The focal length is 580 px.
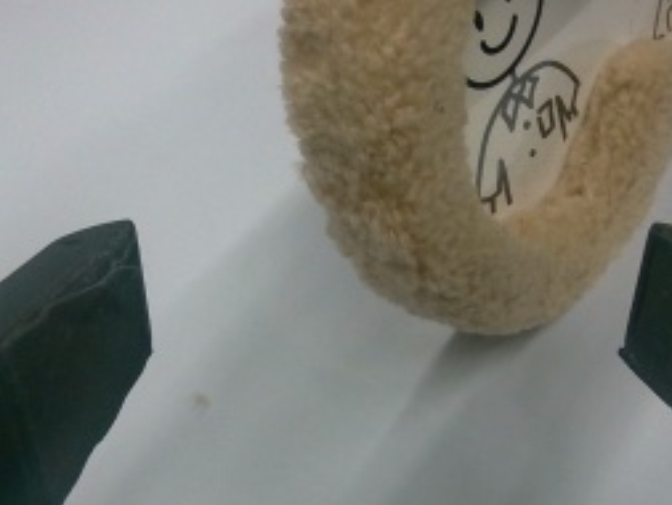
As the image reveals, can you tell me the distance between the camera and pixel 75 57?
0.991 ft

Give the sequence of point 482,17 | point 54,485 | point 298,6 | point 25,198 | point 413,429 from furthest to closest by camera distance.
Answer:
point 25,198 > point 413,429 > point 482,17 > point 298,6 > point 54,485

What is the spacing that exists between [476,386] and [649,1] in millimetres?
128

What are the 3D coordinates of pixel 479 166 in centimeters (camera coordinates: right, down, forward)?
(3.6, -2.1, 14.4)

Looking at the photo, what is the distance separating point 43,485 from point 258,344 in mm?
105

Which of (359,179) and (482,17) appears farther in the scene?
(482,17)

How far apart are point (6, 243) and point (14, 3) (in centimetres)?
20.7

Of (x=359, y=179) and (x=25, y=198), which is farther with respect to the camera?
(x=25, y=198)

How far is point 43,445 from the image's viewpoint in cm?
7.1

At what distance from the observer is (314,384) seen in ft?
0.54

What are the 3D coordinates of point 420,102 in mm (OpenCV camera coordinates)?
(14, -25, 96)

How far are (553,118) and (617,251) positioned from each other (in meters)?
0.04

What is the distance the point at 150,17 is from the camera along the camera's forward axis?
1.035 feet

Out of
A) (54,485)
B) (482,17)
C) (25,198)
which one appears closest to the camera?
(54,485)

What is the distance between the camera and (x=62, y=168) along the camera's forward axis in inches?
9.64

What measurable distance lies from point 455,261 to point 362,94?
0.126 ft

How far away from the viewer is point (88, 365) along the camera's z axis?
0.259 feet

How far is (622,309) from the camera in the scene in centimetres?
16.2

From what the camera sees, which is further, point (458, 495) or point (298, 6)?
point (458, 495)

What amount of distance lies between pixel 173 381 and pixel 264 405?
0.03 meters

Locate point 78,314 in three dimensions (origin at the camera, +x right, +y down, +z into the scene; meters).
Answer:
(-0.034, 0.008, 0.077)

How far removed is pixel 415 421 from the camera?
0.15m

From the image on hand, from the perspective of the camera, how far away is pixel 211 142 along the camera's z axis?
24.0 centimetres
